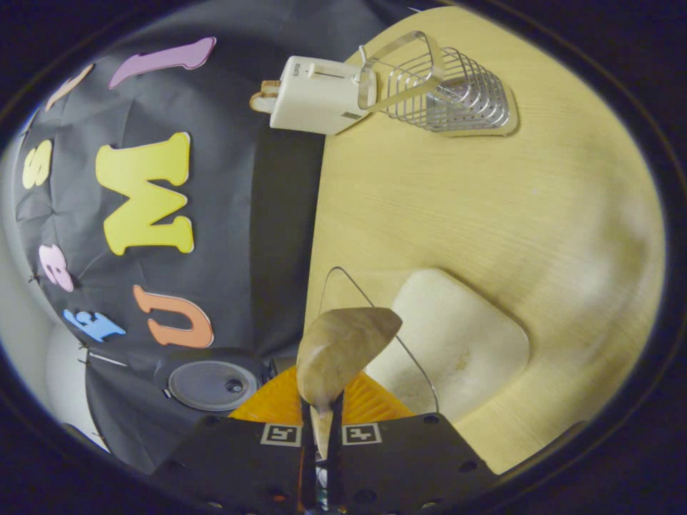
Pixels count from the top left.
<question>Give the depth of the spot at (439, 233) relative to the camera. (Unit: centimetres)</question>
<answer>27.4 cm.</answer>
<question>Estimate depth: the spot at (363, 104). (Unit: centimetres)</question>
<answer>17.4 cm.</answer>
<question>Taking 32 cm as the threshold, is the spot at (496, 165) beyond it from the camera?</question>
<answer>No.</answer>
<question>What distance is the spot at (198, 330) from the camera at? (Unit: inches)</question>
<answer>26.9 in.</answer>
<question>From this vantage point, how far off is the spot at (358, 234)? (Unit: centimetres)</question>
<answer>44.7 cm.</answer>
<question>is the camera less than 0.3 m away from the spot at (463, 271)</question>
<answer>Yes.</answer>
